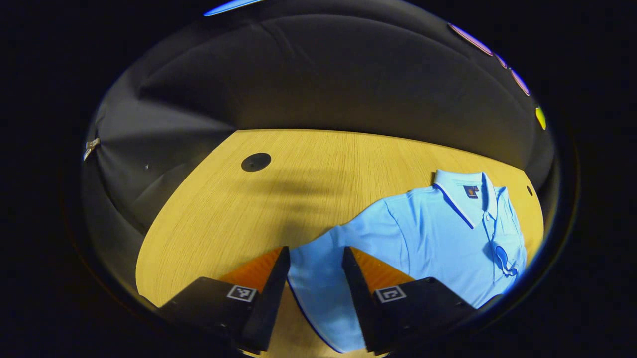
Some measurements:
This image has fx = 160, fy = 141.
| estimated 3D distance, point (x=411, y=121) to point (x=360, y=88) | 12 centimetres. |
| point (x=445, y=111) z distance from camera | 19 centimetres. |
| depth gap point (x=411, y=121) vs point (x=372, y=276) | 16 centimetres. |
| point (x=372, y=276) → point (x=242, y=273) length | 9 centimetres. |
